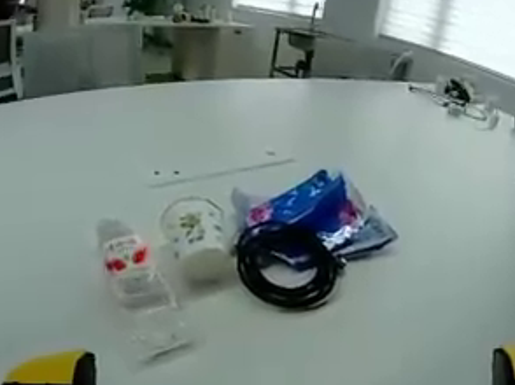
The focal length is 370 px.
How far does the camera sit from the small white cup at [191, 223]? The camera is 38.7 centimetres from the small white cup at [191, 223].
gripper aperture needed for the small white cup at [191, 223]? I'd say 6.1 centimetres.
